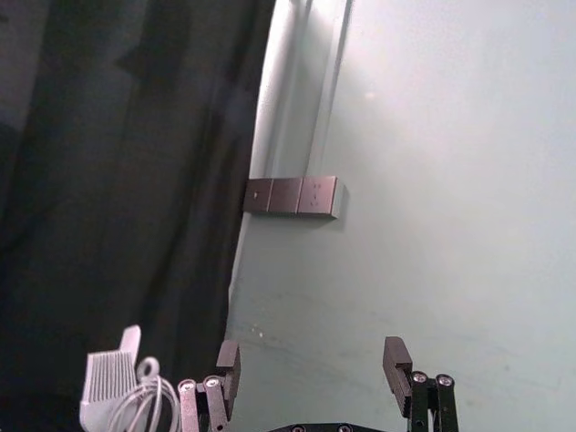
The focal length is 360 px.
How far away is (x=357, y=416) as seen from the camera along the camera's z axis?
2.206 ft

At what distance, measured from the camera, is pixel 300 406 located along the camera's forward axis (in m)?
0.743

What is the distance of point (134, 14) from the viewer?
0.771m

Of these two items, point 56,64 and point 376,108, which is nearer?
point 56,64

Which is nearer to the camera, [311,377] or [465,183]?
[465,183]

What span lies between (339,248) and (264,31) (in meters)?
0.668

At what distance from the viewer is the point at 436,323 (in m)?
0.632

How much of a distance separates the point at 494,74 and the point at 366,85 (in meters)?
0.263

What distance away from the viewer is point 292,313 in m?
0.808

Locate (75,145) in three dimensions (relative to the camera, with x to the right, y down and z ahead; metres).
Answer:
(-0.423, -0.141, 0.708)

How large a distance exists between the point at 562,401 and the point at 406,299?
0.850 feet

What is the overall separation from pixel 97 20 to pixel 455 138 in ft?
2.452

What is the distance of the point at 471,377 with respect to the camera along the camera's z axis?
0.584 metres

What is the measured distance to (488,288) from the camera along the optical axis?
59.8 centimetres

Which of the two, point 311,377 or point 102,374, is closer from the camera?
point 102,374

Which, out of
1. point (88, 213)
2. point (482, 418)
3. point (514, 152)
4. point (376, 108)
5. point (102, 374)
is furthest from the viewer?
point (376, 108)

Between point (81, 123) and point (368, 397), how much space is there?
77.3 cm

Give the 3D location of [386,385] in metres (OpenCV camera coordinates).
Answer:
(0.182, 0.313, 0.656)

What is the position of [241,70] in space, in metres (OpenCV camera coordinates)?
(-0.124, -0.392, 0.965)

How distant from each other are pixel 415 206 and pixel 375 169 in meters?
0.124

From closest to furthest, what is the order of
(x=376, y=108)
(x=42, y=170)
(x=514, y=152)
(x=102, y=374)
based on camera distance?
(x=102, y=374)
(x=514, y=152)
(x=42, y=170)
(x=376, y=108)

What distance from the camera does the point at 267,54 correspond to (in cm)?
102.1

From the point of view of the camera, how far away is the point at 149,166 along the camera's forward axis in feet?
2.647
